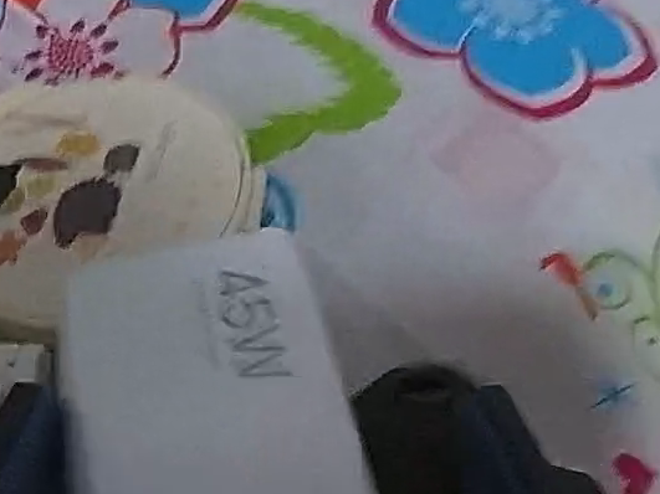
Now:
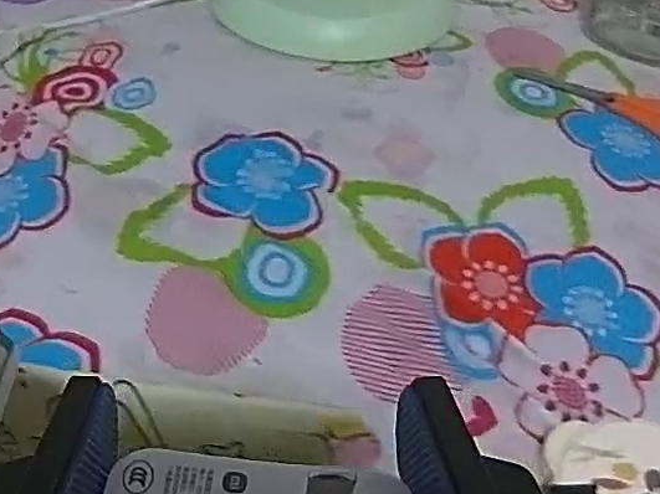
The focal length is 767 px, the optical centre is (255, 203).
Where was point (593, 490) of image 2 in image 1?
[12, 174]
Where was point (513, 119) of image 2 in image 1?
out of view
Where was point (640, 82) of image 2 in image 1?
out of view
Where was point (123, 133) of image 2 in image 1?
out of view
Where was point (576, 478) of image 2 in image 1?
out of view
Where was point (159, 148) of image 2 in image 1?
out of view
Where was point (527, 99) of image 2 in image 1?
out of view
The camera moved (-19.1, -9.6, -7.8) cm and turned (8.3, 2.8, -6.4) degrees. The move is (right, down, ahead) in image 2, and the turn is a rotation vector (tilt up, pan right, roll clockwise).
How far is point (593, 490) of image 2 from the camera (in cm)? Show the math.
Match in image 1: (12, 174)
Lens distortion: too large to triangulate
Depth ≈ 24.8 cm
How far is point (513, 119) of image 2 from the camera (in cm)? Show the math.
Match in image 1: out of view, so can't triangulate
Depth ≈ 42.6 cm
